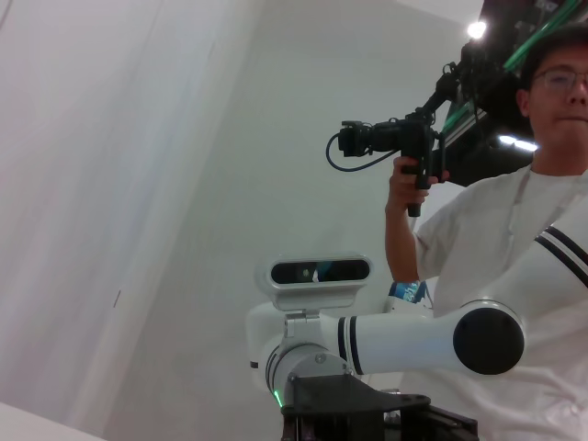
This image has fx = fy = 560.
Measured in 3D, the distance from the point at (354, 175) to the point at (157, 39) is 3 feet.
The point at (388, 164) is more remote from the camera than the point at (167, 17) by 2 feet.
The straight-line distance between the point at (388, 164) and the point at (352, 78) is 1 foot.
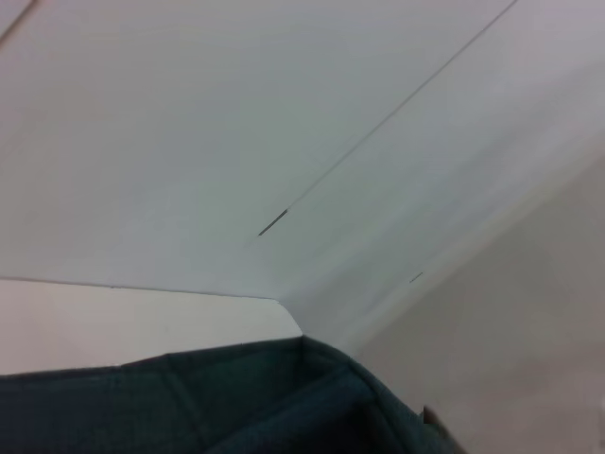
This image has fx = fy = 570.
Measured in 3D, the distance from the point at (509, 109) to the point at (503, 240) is 3 feet.
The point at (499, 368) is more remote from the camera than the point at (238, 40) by 4 feet.
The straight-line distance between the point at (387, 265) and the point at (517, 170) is 1 foot.
